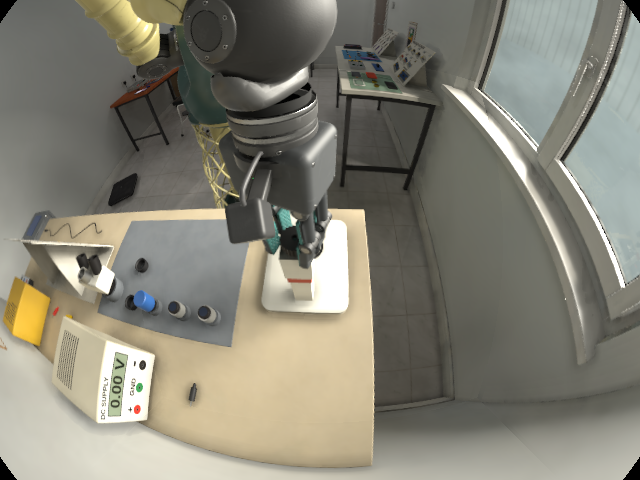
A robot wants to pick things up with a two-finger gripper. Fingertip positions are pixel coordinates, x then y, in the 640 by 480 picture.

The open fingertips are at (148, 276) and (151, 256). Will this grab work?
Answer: No

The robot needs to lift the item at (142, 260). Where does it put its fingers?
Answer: [[141, 278], [145, 255]]

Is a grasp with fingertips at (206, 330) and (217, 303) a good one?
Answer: Yes

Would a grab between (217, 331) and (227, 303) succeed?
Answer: No

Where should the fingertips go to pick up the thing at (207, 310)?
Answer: [[205, 328], [217, 306]]

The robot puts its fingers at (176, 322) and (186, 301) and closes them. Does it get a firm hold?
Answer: Yes

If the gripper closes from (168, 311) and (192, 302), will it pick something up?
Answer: Yes

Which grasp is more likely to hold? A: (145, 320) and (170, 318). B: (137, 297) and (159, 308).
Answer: B

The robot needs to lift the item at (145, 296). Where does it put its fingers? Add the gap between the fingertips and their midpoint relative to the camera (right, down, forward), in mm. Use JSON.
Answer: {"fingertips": [[143, 314], [153, 292]], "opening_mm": 58, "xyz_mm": [-378, 140, 402]}

